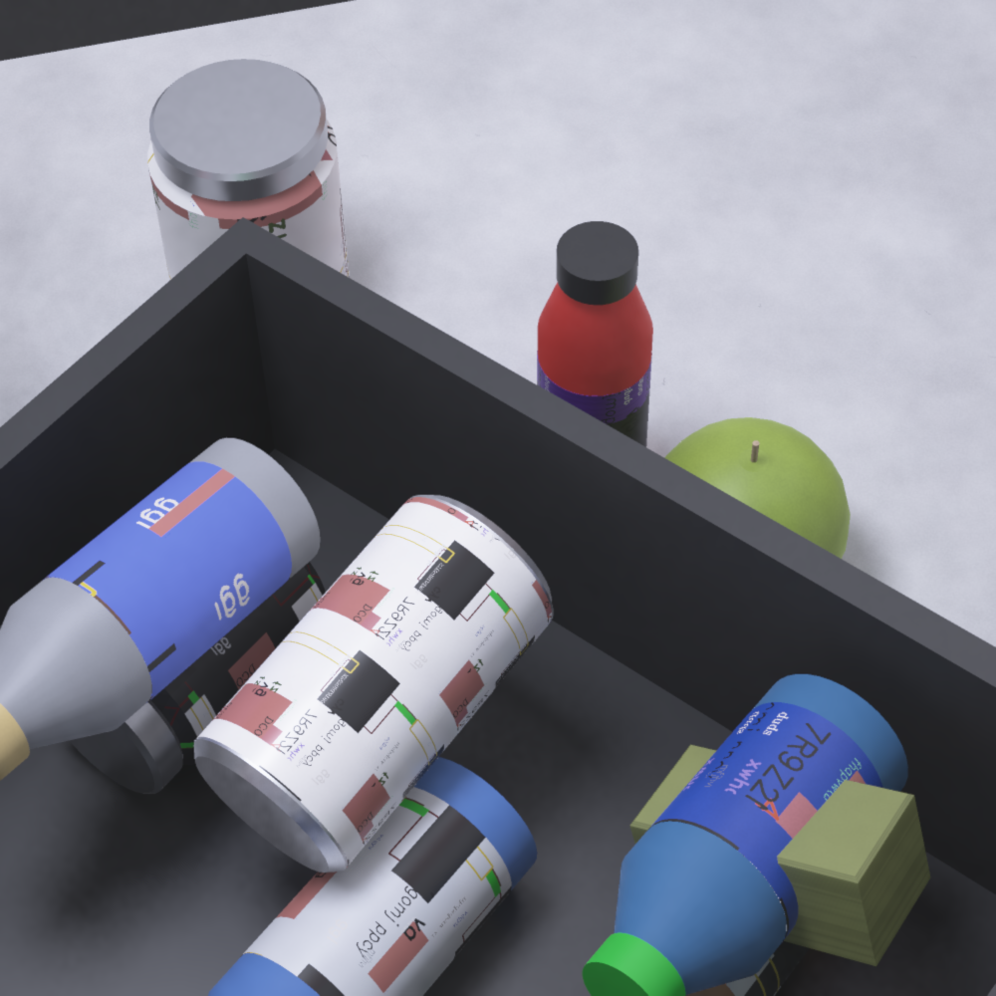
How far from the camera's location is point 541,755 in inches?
33.52

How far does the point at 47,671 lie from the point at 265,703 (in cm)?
7.1

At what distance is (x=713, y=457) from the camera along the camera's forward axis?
851 mm

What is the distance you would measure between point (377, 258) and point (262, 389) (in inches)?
5.01

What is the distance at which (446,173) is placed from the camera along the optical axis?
1.046m

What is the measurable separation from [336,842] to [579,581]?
16.5cm

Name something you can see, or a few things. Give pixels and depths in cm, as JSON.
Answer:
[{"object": "jar", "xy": [245, 161], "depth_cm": 89.4}, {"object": "bottle", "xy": [731, 840], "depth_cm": 70.5}]

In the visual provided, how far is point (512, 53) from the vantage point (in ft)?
3.594

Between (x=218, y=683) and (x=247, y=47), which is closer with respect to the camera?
(x=218, y=683)

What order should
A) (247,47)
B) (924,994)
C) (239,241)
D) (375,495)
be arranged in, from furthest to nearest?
(247,47), (375,495), (239,241), (924,994)

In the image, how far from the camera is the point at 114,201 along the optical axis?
3.404 feet

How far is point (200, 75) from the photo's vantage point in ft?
3.035

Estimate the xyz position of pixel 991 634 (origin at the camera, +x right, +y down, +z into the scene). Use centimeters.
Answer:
(19.3, 5.3, 88.5)

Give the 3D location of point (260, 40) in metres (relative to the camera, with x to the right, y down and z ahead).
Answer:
(-0.116, -0.223, 1.104)

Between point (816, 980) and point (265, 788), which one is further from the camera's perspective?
point (816, 980)

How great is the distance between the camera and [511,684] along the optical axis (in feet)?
2.857

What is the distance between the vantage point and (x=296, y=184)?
0.907 m

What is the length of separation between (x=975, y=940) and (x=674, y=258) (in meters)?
0.348
